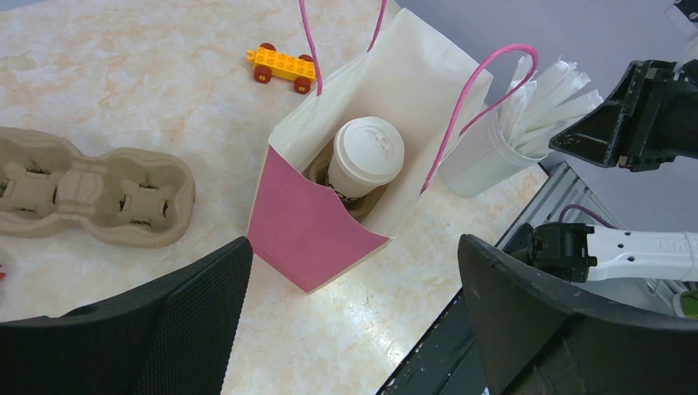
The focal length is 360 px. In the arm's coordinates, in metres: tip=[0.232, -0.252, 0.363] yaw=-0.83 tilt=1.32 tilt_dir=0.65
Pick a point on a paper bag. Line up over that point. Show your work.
Paper bag: pixel (398, 84)
Where the gripper would land: (260, 321)
Error right in the picture ≈ 0.102 m
Error up in the picture ≈ 0.239 m
Picture right, in the arm's axes = (cos(yaw), sin(yaw)) = (cos(-0.83), sin(-0.83)) = (0.675, -0.738)
Picture up, in the arm's axes = (-sin(yaw), cos(yaw)) = (0.738, 0.675)
Move = error right * picture right + error up * picture up = 0.102 * (0.675, -0.738) + 0.239 * (0.738, 0.675) = (0.245, 0.086) m
Goal = tip + move = (0.232, -0.252) + (0.245, 0.086) = (0.477, -0.166) m
Length of the move = sqrt(0.245^2 + 0.086^2) = 0.260 m
Lined up before moving (within 0.02 m)? 0.260 >= 0.02, so no
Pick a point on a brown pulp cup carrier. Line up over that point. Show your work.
Brown pulp cup carrier: pixel (122, 192)
Where the gripper would land: (260, 321)
Error right in the picture ≈ -0.178 m
Error up in the picture ≈ 0.130 m
Picture right, in the arm's axes = (cos(yaw), sin(yaw)) = (cos(-0.83), sin(-0.83)) = (0.675, -0.738)
Picture up, in the arm's axes = (-sin(yaw), cos(yaw)) = (0.738, 0.675)
Move = error right * picture right + error up * picture up = -0.178 * (0.675, -0.738) + 0.130 * (0.738, 0.675) = (-0.024, 0.219) m
Goal = tip + move = (0.232, -0.252) + (-0.024, 0.219) = (0.208, -0.033) m
Length of the move = sqrt((-0.024)^2 + 0.219^2) = 0.220 m
Lined up before moving (within 0.02 m)? 0.220 >= 0.02, so no
